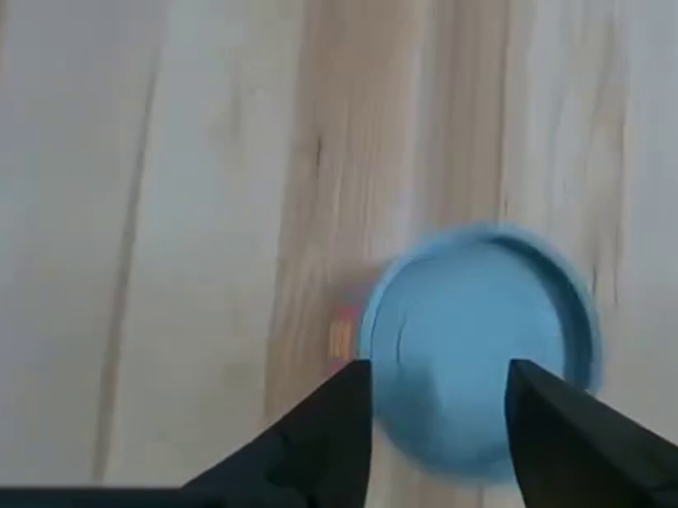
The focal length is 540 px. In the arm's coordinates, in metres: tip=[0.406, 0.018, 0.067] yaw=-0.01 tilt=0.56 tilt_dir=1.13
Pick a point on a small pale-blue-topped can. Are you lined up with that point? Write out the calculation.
Small pale-blue-topped can: pixel (477, 353)
Spot straight below the gripper: (413, 384)
Offset right in the image ≈ 0.017 m
Offset up in the image ≈ 0.008 m
Image right, in the arm's axes = (cos(yaw), sin(yaw)) = (cos(-0.01), sin(-0.01)) = (1.000, -0.010)
Image up, in the arm's axes = (-sin(yaw), cos(yaw)) = (0.010, 1.000)
Move = offset right * image right + offset up * image up = 0.017 * (1.000, -0.010) + 0.008 * (0.010, 1.000) = (0.017, 0.008) m
New position = tip + move = (0.406, 0.018) + (0.017, 0.008) = (0.423, 0.026) m
Distance to move = sqrt(0.017^2 + 0.008^2) = 0.019 m
Lined up (within 0.02 m)? 0.019 < 0.02, so yes
